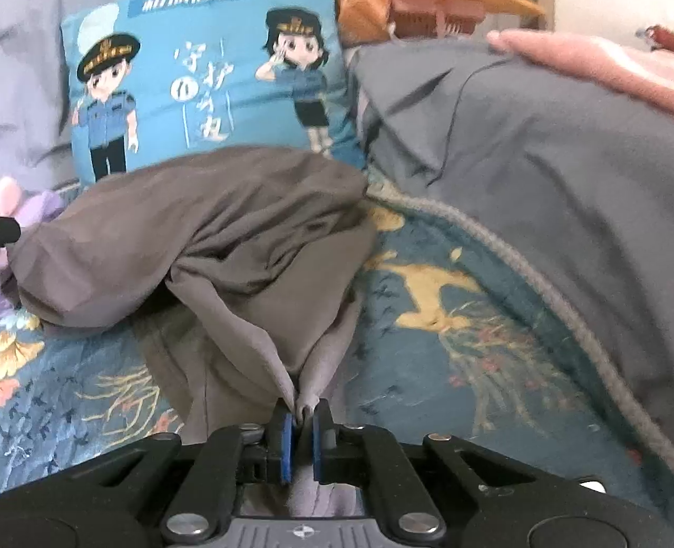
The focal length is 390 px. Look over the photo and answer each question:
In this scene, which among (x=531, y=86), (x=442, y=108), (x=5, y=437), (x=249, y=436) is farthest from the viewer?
(x=442, y=108)

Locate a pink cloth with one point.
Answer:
[619, 77]

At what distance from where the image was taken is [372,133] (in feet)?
1.630

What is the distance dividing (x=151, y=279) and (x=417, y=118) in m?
0.302

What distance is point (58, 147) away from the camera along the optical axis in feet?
1.542

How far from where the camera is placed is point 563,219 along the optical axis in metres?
0.247

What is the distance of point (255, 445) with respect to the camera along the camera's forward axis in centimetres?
8.8

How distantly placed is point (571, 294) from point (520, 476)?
0.229m

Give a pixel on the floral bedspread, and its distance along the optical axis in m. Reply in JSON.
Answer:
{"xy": [435, 319], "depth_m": 0.260}

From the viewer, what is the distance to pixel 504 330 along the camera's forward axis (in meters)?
0.256

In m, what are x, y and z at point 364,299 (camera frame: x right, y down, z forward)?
(0.019, 0.018, 0.277)

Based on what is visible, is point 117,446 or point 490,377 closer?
point 117,446

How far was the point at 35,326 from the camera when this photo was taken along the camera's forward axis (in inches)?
10.28

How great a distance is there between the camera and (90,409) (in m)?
0.195

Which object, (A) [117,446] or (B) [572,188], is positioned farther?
(B) [572,188]

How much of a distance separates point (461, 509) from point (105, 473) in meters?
0.070

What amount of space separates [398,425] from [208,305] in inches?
4.58

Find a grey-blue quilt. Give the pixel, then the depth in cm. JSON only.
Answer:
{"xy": [540, 172], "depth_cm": 26.1}

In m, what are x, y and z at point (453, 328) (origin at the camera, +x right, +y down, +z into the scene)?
(0.078, 0.035, 0.253)

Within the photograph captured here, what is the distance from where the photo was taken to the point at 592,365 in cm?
21.9
